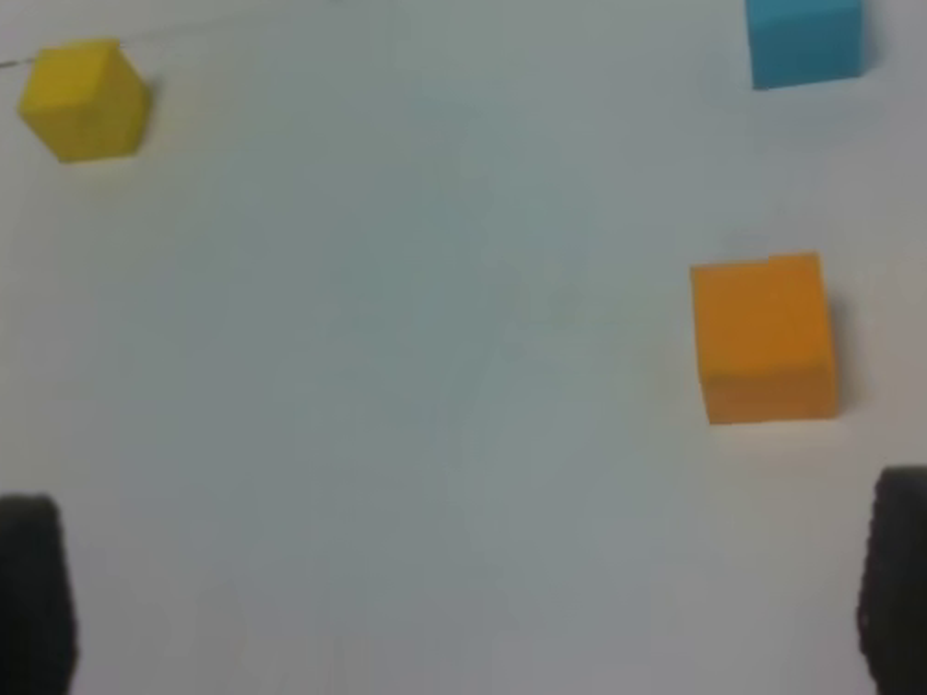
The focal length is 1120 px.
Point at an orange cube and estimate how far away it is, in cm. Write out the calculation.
Pixel: (760, 312)
Edges: (757, 261), (771, 419)
Apparent size = √((771 − 757)² + (419 − 261)²) = 159 px
True size ≈ 5.1 cm
Depth = focal length × true size / apparent size = 1120 × 5.1 / 159 = 35.9 cm
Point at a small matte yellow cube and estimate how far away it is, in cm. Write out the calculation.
Pixel: (85, 100)
Edges: (19, 109), (148, 93)
Apparent size = √((148 − 19)² + (109 − 93)²) = 130 px
True size ≈ 6.0 cm
Depth = focal length × true size / apparent size = 1120 × 6.0 / 130 = 51.7 cm
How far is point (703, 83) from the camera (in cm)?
45.6
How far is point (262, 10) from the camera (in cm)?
55.8
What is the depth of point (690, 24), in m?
0.48
